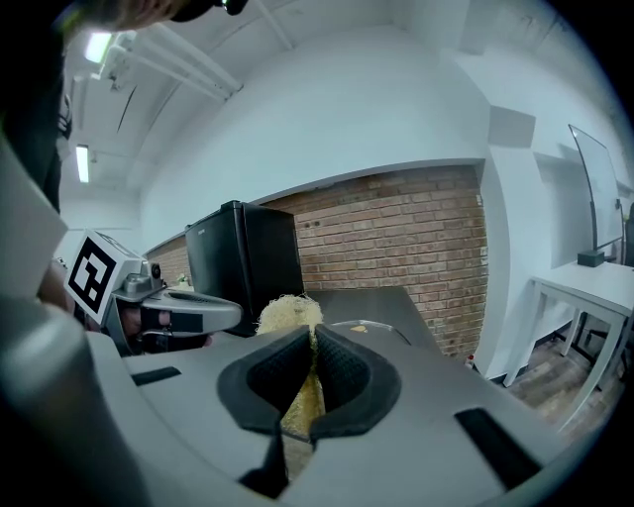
**Question:** What is the distance between the camera and the scrubber at pixel 290,313? Tell me briefly.
**Answer:** It's 12.5 centimeters away.

**Question:** Estimate the camera's range to the spot at pixel 203,228. Tell me briefly.
**Answer:** Roughly 50.9 centimeters from the viewpoint.

**Question:** Who's farther from the camera here, the spot at pixel 407,235 or the spot at pixel 213,185? Tell me briefly.
**Answer:** The spot at pixel 213,185 is the farther one.

**Question:** i need the depth for the spot at pixel 426,321
Tell me briefly.
**Answer:** Approximately 75.0 centimeters.

**Question:** Is the spot at pixel 366,231 nearer than 100 centimeters to the camera or not? (yes/no)
**Answer:** Yes

**Question:** Given 30 centimeters, is the spot at pixel 333,112 nearer the camera than that? (yes/no)
**Answer:** No

**Question:** For this image, determine the depth of the spot at pixel 411,138. Tell me briefly.
**Answer:** 61.4 centimeters or so.

